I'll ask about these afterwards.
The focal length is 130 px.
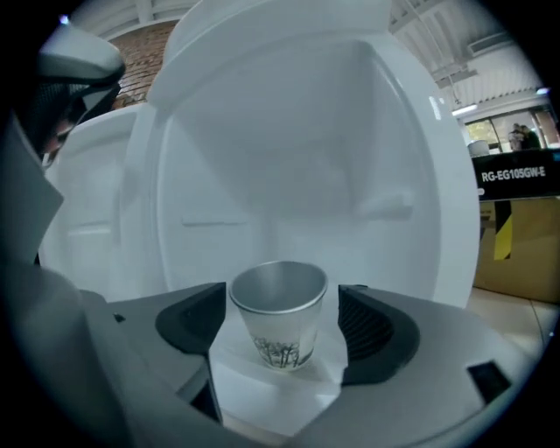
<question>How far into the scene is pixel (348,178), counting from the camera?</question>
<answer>It's roughly 27.0 cm from the lens.</answer>
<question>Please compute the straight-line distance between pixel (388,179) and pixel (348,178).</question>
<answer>Around 8.4 cm, point to point.</answer>
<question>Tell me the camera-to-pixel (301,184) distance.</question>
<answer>Depth: 32.1 cm.</answer>
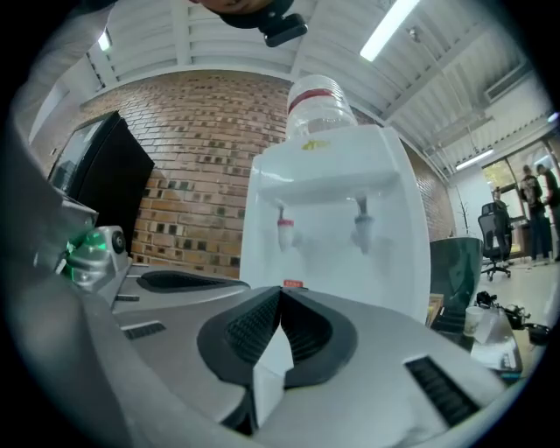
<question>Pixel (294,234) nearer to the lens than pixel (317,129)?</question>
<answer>yes</answer>
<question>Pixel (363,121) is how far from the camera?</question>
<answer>I'd say 123.8 cm.</answer>
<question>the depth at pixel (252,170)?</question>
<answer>Around 26.6 cm.</answer>
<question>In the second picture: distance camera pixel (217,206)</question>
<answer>Estimated at 62.4 cm.</answer>
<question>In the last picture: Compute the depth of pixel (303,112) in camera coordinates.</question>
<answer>Roughly 30.7 cm from the viewpoint.</answer>
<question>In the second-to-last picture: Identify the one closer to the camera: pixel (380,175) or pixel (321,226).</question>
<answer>Going with pixel (380,175).</answer>
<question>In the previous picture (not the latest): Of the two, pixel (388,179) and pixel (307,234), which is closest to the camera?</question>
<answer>I'd say pixel (388,179).</answer>
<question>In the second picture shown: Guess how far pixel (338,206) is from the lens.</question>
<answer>Roughly 20.5 cm.</answer>
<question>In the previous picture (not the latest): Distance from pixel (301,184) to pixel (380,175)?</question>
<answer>I'd say 18.0 cm.</answer>
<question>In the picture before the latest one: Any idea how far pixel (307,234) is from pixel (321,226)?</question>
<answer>Roughly 4.0 cm.</answer>
